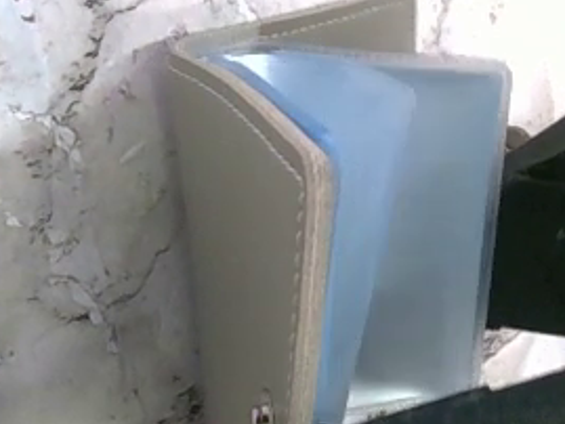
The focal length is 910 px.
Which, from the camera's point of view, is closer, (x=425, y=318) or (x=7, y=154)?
(x=7, y=154)

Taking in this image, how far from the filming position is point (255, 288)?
0.502 feet

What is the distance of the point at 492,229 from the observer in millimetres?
202

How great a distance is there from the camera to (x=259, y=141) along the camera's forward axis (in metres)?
0.141

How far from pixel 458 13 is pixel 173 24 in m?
0.116

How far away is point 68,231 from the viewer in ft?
0.596

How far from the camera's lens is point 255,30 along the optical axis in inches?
8.26

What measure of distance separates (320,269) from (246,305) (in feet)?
0.117

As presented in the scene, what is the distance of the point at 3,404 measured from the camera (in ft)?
0.568

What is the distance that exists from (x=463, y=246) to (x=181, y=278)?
0.063 metres

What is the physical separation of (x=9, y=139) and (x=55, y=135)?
0.40 inches

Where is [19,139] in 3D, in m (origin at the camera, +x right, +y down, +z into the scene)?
(-0.047, -0.013, 0.172)

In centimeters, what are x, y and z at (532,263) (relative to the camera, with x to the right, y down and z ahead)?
(5.9, 1.2, 21.3)

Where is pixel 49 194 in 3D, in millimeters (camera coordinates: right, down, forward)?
(-44, -3, 178)

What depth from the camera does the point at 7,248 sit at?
0.172 meters

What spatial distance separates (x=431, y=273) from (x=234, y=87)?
2.72 inches

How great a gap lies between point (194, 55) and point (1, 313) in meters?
0.063

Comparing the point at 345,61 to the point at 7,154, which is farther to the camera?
the point at 345,61

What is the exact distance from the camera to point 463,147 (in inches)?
7.77

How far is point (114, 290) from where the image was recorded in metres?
0.192
